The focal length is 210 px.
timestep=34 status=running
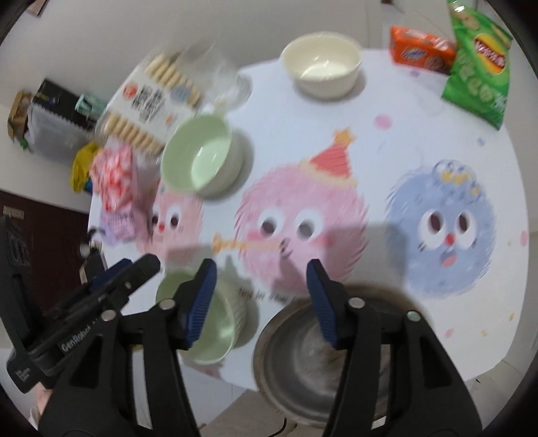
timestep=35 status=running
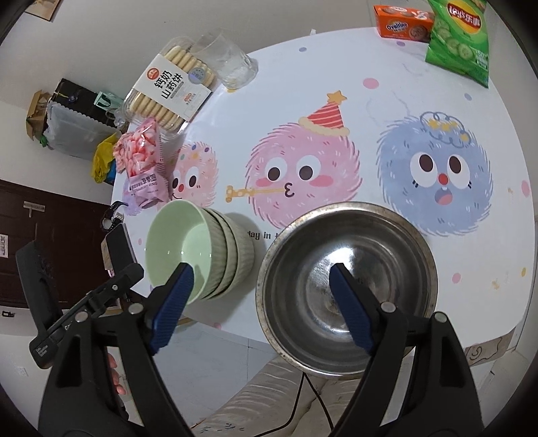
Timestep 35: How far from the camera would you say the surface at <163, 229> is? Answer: 9.5 inches
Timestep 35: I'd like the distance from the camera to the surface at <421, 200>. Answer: 7.3 inches
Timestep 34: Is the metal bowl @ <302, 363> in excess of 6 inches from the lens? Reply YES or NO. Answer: YES
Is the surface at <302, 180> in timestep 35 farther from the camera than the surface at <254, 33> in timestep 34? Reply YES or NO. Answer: NO
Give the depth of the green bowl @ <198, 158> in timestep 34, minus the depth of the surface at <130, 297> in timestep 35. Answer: -21.7 inches
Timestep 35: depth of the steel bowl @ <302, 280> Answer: 9.1 inches
